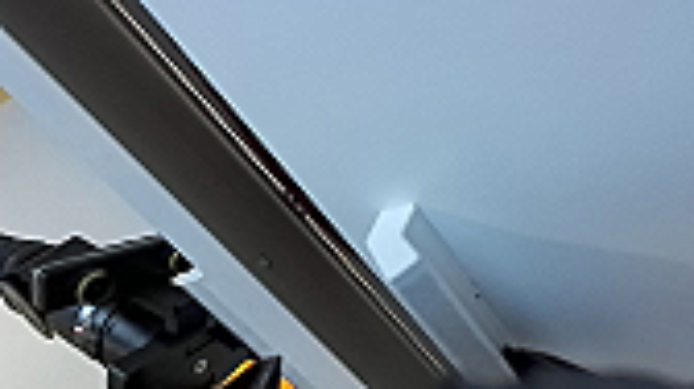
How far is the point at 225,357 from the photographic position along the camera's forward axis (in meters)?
0.227
